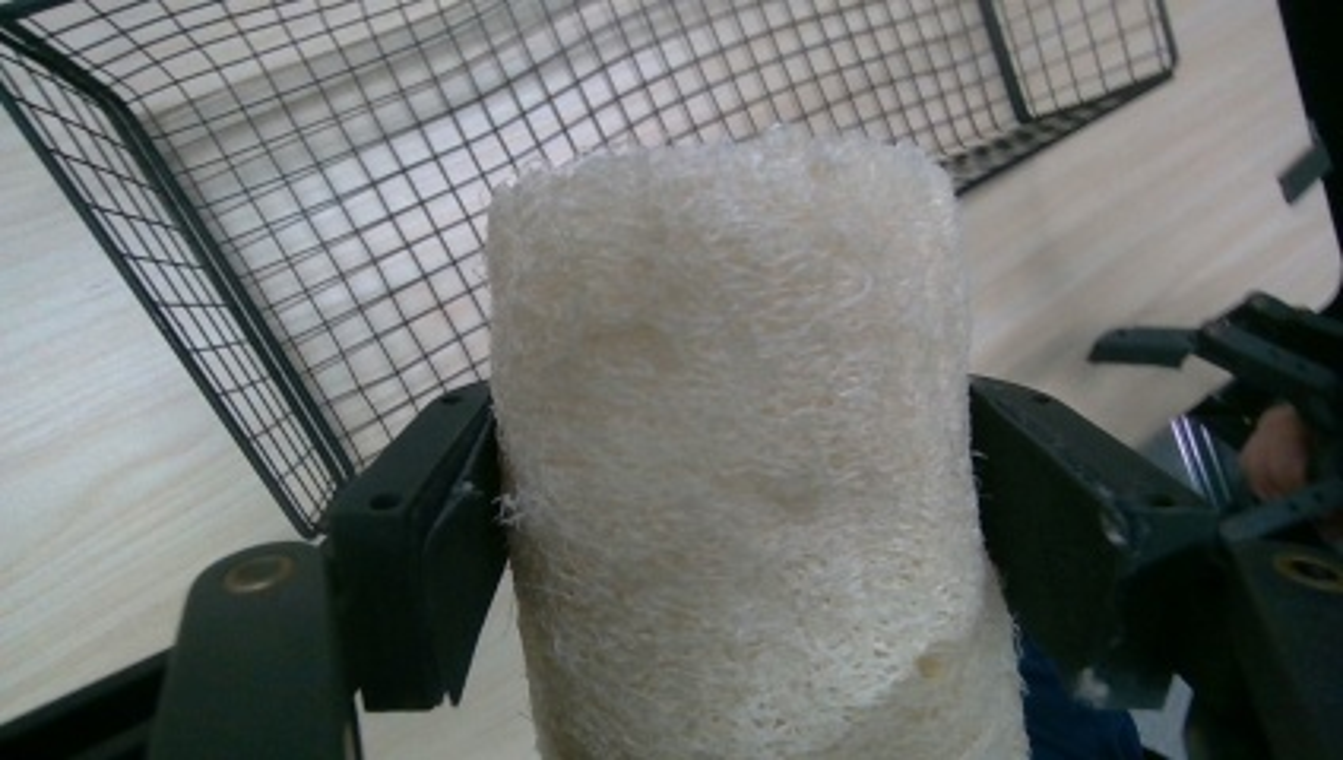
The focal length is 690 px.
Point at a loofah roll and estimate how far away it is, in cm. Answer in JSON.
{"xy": [761, 612], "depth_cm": 7.1}
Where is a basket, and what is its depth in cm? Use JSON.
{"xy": [277, 144], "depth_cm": 24.3}
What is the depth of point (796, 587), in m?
0.071
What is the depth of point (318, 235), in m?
0.248
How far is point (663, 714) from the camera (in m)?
0.072
